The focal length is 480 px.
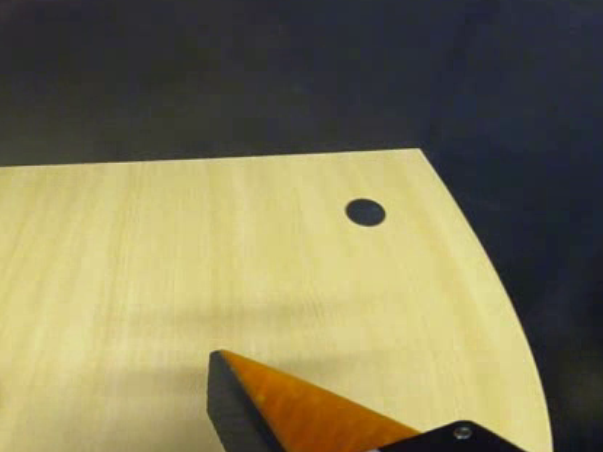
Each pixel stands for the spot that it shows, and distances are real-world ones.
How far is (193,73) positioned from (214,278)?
11.24 inches

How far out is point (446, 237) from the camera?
60.8 cm

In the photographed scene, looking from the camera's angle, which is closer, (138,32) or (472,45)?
(138,32)

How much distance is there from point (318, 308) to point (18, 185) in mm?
474

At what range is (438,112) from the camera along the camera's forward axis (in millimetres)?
695

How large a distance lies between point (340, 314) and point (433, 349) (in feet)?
0.382

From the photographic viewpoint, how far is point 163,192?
2.025 feet

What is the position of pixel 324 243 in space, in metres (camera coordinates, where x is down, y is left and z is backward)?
(0.024, -0.029, -0.578)

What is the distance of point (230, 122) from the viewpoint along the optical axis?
2.065 feet

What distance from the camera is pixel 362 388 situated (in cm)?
43.5

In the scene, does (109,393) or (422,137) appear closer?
(109,393)

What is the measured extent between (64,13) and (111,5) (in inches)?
2.26

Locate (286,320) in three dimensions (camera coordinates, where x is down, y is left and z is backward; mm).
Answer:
(110, 10, -486)

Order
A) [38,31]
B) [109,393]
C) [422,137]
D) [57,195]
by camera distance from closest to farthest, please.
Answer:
[109,393] < [38,31] < [57,195] < [422,137]

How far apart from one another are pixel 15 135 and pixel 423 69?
60.4 centimetres

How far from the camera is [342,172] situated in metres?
0.688

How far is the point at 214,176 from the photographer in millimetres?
654

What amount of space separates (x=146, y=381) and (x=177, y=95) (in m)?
0.399

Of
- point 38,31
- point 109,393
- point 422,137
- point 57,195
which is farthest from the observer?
point 422,137

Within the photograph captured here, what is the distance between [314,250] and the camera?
0.568 m

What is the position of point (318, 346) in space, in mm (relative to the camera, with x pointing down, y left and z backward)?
(135, -26, -466)

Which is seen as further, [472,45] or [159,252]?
[472,45]

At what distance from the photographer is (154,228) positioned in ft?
1.849
